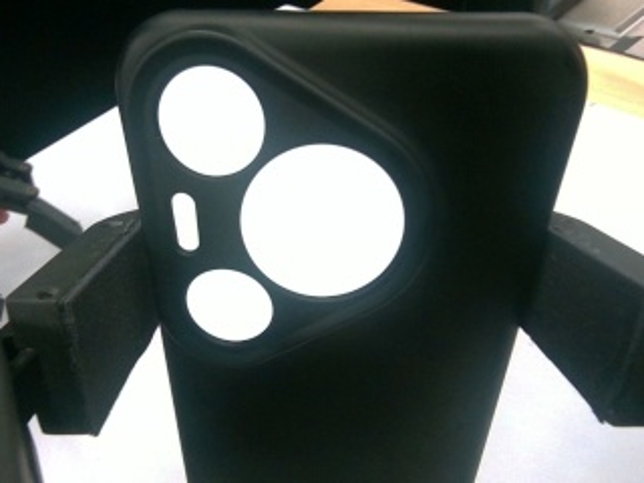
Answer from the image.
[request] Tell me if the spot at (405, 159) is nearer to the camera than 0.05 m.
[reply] no
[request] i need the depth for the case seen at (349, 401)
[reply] 0.090 m
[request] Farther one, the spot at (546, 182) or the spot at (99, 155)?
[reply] the spot at (99, 155)
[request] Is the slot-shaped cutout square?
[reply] No, it's narrow with rounded ends.
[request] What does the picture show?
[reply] A black phone case with round camera cutouts is between two dark gripper jaws, above a white surface.
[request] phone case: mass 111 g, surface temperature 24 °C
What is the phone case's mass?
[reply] 111 g
